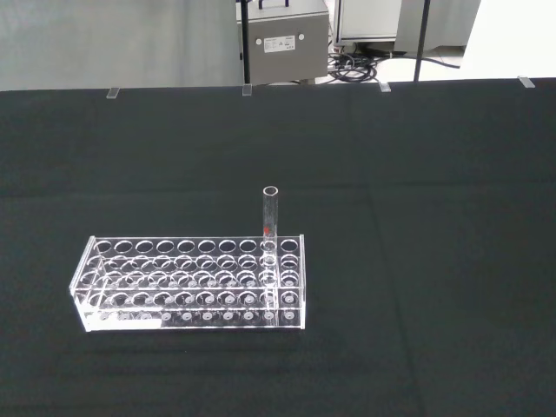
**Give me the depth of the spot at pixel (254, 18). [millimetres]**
1957 mm

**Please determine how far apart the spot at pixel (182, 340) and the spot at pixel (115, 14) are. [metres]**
0.967 m

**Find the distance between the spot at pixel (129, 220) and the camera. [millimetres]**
753 mm

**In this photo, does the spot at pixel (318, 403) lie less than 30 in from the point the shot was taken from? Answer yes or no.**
Yes

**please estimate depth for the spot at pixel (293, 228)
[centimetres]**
73.8 cm

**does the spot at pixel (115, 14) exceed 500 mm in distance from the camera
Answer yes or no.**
Yes

